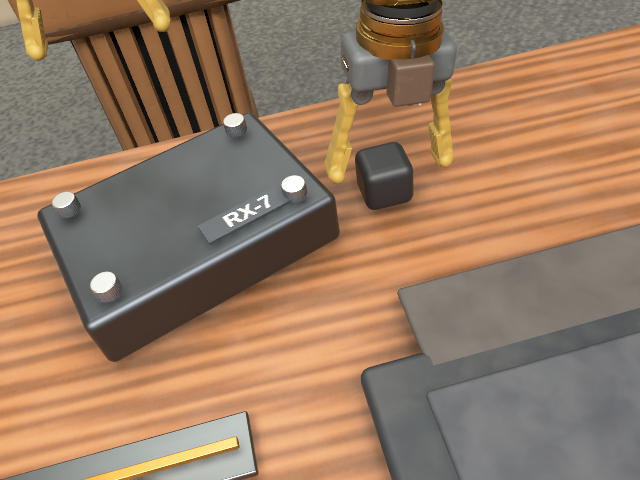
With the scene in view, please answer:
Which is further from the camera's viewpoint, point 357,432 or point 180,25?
point 180,25

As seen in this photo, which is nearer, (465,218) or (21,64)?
(465,218)

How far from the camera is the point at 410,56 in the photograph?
0.458 meters

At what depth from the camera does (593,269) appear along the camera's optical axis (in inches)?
18.83

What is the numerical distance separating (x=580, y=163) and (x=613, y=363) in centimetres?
25.8

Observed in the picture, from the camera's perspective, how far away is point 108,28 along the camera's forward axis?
0.856 metres

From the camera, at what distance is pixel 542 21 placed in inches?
85.22

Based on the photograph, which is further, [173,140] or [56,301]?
[173,140]

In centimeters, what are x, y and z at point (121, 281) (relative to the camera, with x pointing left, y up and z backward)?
(16.5, -3.5, -49.8)

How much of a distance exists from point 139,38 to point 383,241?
0.570 meters

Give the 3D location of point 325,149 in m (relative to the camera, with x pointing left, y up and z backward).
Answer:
(-0.006, 0.102, -0.670)

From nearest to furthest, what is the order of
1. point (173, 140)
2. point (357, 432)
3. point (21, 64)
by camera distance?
point (357, 432)
point (173, 140)
point (21, 64)

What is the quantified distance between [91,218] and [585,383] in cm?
43.6

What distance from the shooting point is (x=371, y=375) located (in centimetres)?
44.0

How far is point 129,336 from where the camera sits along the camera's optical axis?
0.500 m

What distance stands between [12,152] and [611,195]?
198.0cm

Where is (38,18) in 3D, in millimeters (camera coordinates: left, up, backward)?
(247, 195, -524)

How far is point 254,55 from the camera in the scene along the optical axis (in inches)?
88.43

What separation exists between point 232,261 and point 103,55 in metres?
0.547

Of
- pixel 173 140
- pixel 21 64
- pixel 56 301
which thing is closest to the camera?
pixel 56 301

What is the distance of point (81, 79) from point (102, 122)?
1.073ft

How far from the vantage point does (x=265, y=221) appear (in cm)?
52.3

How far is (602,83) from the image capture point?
0.688 m
